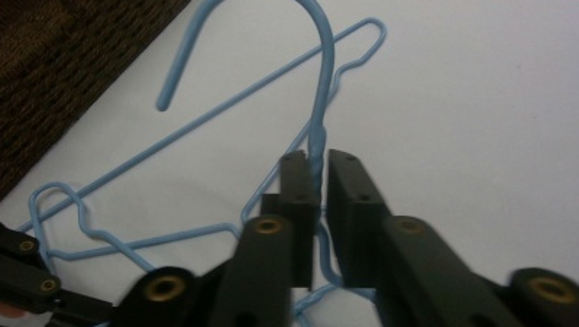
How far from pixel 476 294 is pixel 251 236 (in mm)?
42

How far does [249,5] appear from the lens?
34.4 centimetres

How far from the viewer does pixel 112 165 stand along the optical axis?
267 millimetres

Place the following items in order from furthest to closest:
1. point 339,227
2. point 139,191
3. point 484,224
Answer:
point 139,191 → point 484,224 → point 339,227

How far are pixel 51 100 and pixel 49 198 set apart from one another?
0.291ft

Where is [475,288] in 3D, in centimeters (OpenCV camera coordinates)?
(3.0, 2.0, 5.1)

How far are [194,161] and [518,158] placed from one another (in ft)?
0.753

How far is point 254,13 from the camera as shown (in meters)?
0.335

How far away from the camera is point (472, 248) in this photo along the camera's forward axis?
0.182 m

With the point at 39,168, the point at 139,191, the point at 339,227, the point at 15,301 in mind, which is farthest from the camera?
the point at 39,168

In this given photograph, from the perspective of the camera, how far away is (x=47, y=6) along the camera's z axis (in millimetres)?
256

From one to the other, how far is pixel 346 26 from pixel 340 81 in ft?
0.229

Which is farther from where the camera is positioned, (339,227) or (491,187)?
(491,187)

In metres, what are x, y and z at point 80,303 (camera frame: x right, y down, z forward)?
(-0.100, 0.067, 0.148)

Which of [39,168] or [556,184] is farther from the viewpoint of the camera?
[39,168]

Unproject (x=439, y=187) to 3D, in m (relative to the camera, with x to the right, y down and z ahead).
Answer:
(0.096, 0.015, 0.203)

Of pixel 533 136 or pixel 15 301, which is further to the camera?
pixel 533 136

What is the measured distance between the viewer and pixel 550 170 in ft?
0.638

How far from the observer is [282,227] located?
7.0 cm

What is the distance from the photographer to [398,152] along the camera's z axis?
221 millimetres

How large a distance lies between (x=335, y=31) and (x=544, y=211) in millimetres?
218

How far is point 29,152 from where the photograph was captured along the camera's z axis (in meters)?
0.276

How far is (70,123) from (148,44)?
0.116 m
